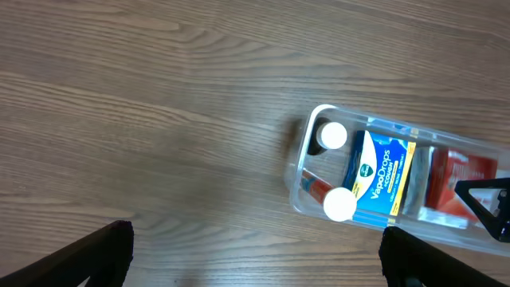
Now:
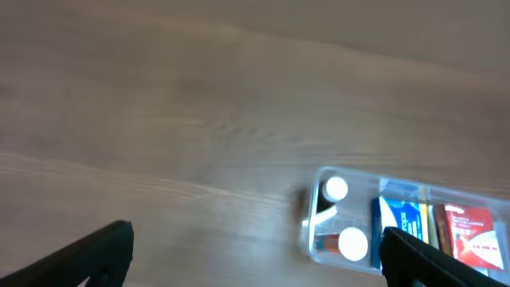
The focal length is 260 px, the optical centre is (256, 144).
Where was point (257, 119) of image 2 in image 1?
[249, 26]
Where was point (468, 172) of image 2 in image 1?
[489, 108]
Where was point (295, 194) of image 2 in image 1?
[287, 124]
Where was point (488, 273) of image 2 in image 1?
[470, 220]
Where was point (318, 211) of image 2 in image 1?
[307, 154]
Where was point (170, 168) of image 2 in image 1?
[140, 87]
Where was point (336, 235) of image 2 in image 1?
[323, 186]
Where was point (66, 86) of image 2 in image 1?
out of view
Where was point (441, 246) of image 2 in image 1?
[428, 193]
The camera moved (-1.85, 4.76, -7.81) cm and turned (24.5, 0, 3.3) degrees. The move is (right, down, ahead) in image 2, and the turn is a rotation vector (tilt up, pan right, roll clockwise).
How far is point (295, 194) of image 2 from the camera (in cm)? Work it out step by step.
Match in image 1: (287, 124)
Lens distortion: small
Without the rotation = (287, 124) rotated by (-24.5, 0, -3.3) degrees = (291, 237)
Parallax in y = 237 - 194 = 43 px
Pixels from centre = 237 - 144 = 93 px
Depth = (focal length * move down - pixels from centre * move ahead) / parallax = (260 * 4.76 - 93 * (-7.81)) / 43 = (1237.6 - (-726.33)) / 43 = 1963.93 / 43 = 45.7 cm
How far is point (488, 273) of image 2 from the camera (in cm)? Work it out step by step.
Match in image 1: (470, 220)
Lens distortion: small
Without the rotation = (470, 220) rotated by (-24.5, 0, -3.3) degrees = (533, 350)
Parallax in y = 350 - 273 = 77 px
Pixels from centre = 350 - 144 = 206 px
Depth = (focal length * move down - pixels from centre * move ahead) / parallax = (260 * 4.76 - 206 * (-7.81)) / 77 = (1237.6 - (-1608.86)) / 77 = 2846.46 / 77 = 37.0 cm
